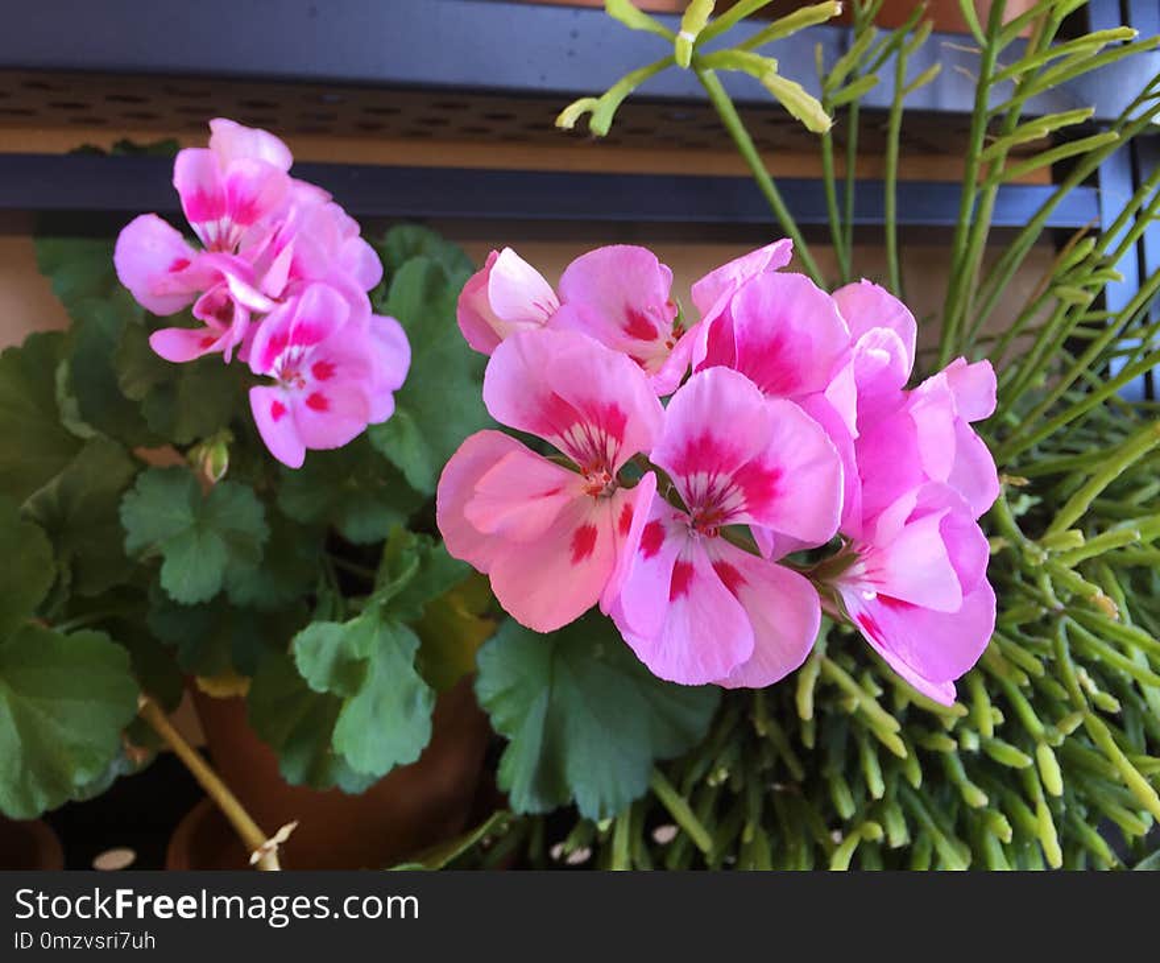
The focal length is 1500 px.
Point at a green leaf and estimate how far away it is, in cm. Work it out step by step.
Position in the image: (581, 718)
Edge pixels: (476, 683), (687, 749)
Size in pixels = √((687 − 476)² + (749 − 683)²) = 221 px
Actual size ≈ 6.3 cm
Depth = focal length × actual size / size in pixels = 1500 × 6.3 / 221 = 42.8 cm
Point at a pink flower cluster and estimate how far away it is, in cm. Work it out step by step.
Position in the image: (723, 466)
Edge pixels: (485, 395), (987, 549)
Size in pixels = √((987 − 485)² + (549 − 395)²) = 525 px
Actual size ≈ 10.0 cm
Depth = focal length × actual size / size in pixels = 1500 × 10.0 / 525 = 28.6 cm
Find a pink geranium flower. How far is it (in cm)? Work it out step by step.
Position in the image: (695, 556)
Edge pixels: (705, 682), (755, 387)
Size in pixels = √((755 − 705)² + (682 − 387)²) = 299 px
Actual size ≈ 5.6 cm
Depth = focal length × actual size / size in pixels = 1500 × 5.6 / 299 = 28.1 cm
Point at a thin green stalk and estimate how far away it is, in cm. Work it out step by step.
Position in the image: (894, 170)
Edge pixels: (891, 289), (902, 44)
Size in pixels = √((902 − 891)² + (289 − 44)²) = 245 px
Actual size ≈ 7.4 cm
Depth = focal length × actual size / size in pixels = 1500 × 7.4 / 245 = 45.3 cm
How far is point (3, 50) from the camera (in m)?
0.429
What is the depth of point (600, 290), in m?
0.304
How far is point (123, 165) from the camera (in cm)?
46.4
